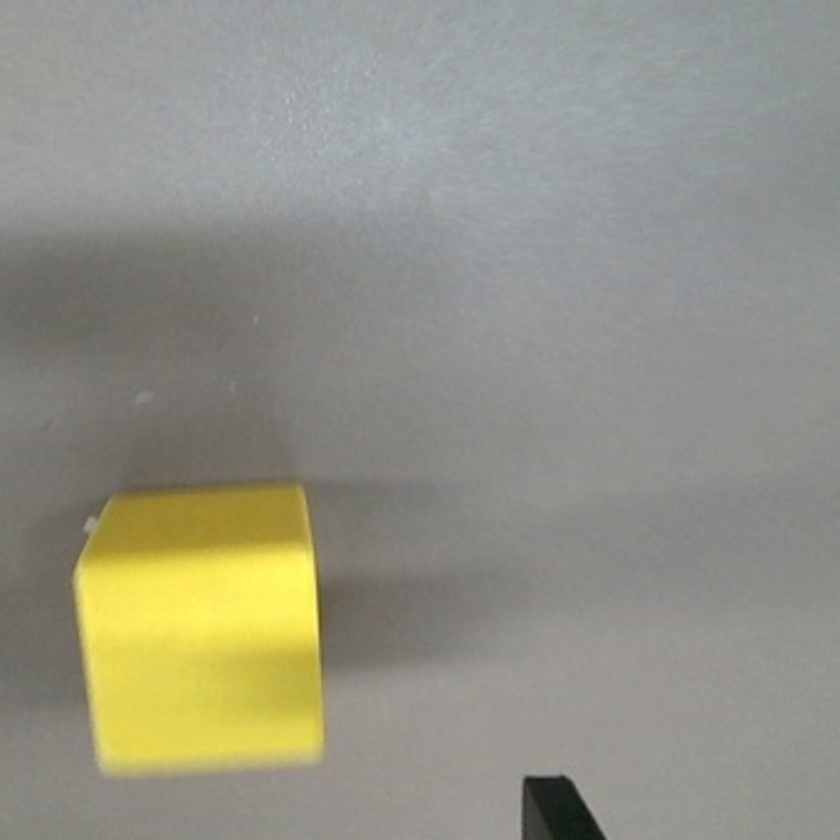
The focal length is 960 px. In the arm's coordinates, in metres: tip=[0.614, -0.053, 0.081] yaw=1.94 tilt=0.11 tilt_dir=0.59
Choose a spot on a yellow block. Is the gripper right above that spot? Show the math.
Yellow block: at (191, 579)
Where the gripper would land: (247, 674)
Offset right in the image ~ -0.011 m
Offset up in the image ~ 0.022 m
Image right, in the arm's axes = (cos(yaw), sin(yaw)) = (cos(1.94), sin(1.94)) = (-0.361, 0.933)
Image up, in the arm's axes = (-sin(yaw), cos(yaw)) = (-0.933, -0.361)
Move = offset right * image right + offset up * image up = -0.011 * (-0.361, 0.933) + 0.022 * (-0.933, -0.361) = (-0.017, -0.018) m
Goal = tip + move = (0.614, -0.053) + (-0.017, -0.018) = (0.597, -0.071) m
Distance to move = sqrt((-0.017)**2 + (-0.018)**2) = 0.025 m
Lined up (within 0.02 m)? 0.025 >= 0.02, so no
